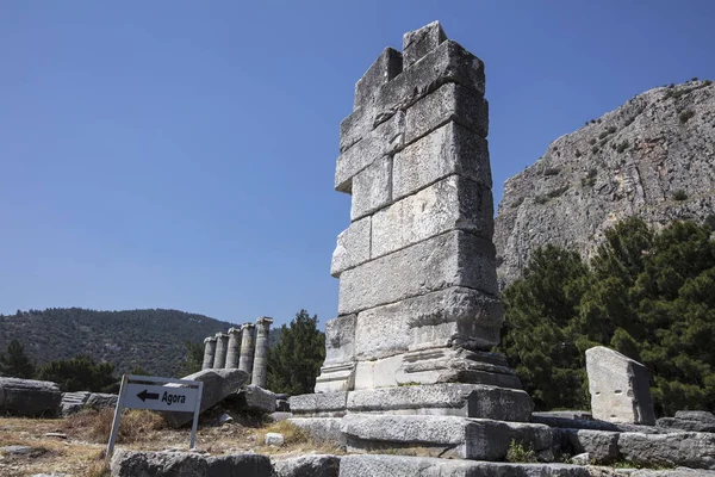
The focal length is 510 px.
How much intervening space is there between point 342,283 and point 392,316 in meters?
1.09

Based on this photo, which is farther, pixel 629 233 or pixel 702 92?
pixel 702 92

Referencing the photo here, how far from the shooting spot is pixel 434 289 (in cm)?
467

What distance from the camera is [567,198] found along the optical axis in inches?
2205

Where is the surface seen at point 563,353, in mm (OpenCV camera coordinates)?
(7084, 3963, 17469)

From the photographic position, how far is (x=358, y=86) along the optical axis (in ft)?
22.2

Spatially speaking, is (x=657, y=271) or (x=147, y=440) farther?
(x=657, y=271)

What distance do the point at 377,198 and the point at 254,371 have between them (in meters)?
21.2

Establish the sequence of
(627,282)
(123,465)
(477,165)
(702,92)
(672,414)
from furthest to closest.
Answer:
(702,92), (627,282), (672,414), (477,165), (123,465)

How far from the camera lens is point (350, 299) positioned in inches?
226

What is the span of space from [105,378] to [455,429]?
3583 centimetres

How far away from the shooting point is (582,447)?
3891 mm

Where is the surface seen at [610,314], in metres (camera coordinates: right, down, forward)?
(7.76, 2.32, 15.54)

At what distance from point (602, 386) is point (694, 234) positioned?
29.4 feet

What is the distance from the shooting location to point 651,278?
15.4 meters

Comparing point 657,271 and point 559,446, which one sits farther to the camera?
point 657,271

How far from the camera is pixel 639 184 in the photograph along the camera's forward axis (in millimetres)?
48031

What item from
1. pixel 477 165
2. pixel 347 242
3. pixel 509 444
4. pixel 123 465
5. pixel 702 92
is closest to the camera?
pixel 123 465

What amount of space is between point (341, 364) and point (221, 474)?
2633 mm

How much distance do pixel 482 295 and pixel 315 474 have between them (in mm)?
2060

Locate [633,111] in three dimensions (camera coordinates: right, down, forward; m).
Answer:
(31.21, -14.36, 57.34)

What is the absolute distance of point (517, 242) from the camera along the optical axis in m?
58.6

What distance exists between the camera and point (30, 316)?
7156 cm
